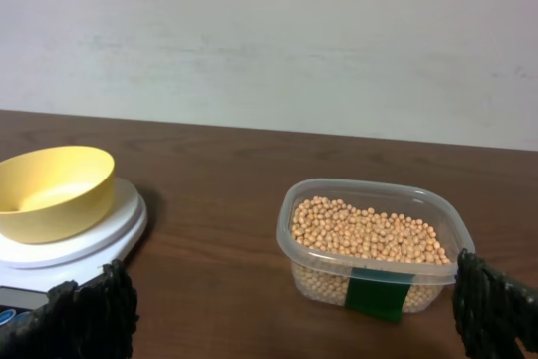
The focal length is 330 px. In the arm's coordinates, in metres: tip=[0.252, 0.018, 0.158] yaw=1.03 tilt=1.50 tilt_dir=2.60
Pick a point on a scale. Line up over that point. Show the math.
Scale: pixel (18, 269)
Where the gripper would land: below the picture
Offset right in the picture ≈ -0.234 m
Offset up in the picture ≈ 0.141 m
Picture right, in the arm's axes = (cos(yaw), sin(yaw)) = (cos(1.03), sin(1.03)) = (0.515, 0.857)
Picture up, in the arm's axes = (-sin(yaw), cos(yaw)) = (-0.857, 0.515)
Move = offset right × picture right + offset up × picture up = -0.234 × (0.515, 0.857) + 0.141 × (-0.857, 0.515) = (-0.241, -0.128) m
Goal = tip + move = (0.252, 0.018) + (-0.241, -0.128) = (0.011, -0.110) m
Distance to move = √((-0.241)² + (-0.128)²) = 0.273 m
Lined up to begin with (within 0.02 m)? 0.273 ≥ 0.02, so no
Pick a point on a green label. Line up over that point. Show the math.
Green label: pixel (375, 298)
Where the gripper would land: below the picture
Offset right in the picture ≈ 0.075 m
Offset up in the picture ≈ 0.118 m
Picture right, in the arm's axes = (cos(yaw), sin(yaw)) = (cos(1.03), sin(1.03)) = (0.515, 0.857)
Picture up, in the arm's axes = (-sin(yaw), cos(yaw)) = (-0.857, 0.515)
Move = offset right × picture right + offset up × picture up = 0.075 × (0.515, 0.857) + 0.118 × (-0.857, 0.515) = (-0.063, 0.125) m
Goal = tip + move = (0.252, 0.018) + (-0.063, 0.125) = (0.189, 0.143) m
Distance to move = √((-0.063)² + 0.125²) = 0.140 m
Lined up to begin with (within 0.02 m)? 0.140 ≥ 0.02, so no
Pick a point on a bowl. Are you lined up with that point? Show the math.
Bowl: pixel (43, 192)
Where the gripper would land: below the picture
Offset right in the picture ≈ -0.255 m
Offset up in the picture ≈ 0.221 m
Picture right, in the arm's axes = (cos(yaw), sin(yaw)) = (cos(1.03), sin(1.03)) = (0.515, 0.857)
Picture up, in the arm's axes = (-sin(yaw), cos(yaw)) = (-0.857, 0.515)
Move = offset right × picture right + offset up × picture up = -0.255 × (0.515, 0.857) + 0.221 × (-0.857, 0.515) = (-0.321, -0.105) m
Goal = tip + move = (0.252, 0.018) + (-0.321, -0.105) = (-0.069, -0.087) m
Distance to move = √((-0.321)² + (-0.105)²) = 0.338 m
Lined up (within 0.02 m)? 0.338 ≥ 0.02, so no
